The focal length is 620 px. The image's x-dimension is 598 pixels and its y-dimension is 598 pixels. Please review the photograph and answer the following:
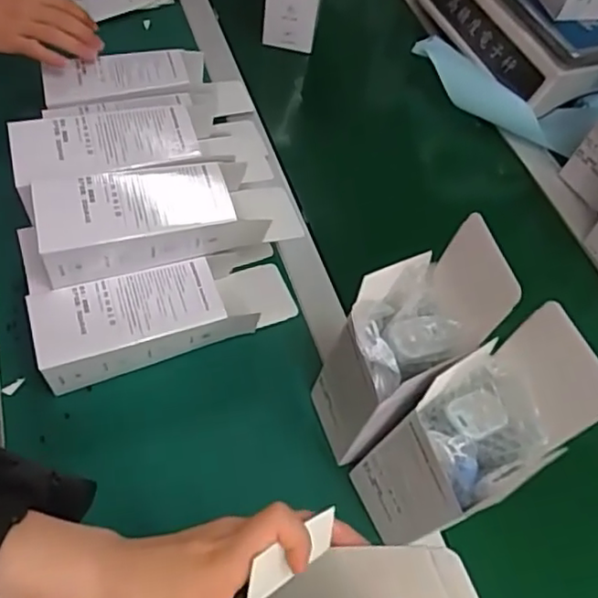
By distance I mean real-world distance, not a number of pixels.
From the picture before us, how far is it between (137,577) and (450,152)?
2.586ft

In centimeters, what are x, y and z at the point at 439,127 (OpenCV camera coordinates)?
(21.1, -26.2, 93.4)

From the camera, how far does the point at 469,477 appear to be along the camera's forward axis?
0.42 m

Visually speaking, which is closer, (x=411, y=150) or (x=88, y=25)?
(x=88, y=25)

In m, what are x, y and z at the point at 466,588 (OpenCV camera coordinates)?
(0.080, 0.139, 0.314)

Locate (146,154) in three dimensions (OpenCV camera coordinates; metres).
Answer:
(-0.136, -0.129, 0.530)

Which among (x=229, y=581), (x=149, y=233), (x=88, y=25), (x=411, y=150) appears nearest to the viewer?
(x=229, y=581)

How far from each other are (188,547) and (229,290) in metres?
0.34

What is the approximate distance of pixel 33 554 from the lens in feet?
1.10

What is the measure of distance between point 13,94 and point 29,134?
340mm

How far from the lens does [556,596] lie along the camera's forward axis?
0.87 m

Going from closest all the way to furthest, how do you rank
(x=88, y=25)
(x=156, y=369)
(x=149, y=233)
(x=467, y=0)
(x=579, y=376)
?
1. (x=579, y=376)
2. (x=149, y=233)
3. (x=156, y=369)
4. (x=88, y=25)
5. (x=467, y=0)

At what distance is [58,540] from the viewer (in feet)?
1.13

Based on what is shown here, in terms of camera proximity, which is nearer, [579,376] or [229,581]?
[229,581]

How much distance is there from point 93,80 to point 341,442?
48.2 centimetres

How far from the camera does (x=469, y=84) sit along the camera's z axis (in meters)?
0.84

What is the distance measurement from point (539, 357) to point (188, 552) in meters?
0.24

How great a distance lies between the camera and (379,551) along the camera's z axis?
0.34 metres

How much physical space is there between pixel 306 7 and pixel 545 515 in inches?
29.28

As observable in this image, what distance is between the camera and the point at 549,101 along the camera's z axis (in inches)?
31.24

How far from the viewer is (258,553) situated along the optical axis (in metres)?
0.32

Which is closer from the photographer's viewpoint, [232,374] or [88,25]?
[232,374]

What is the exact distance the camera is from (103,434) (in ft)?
1.80
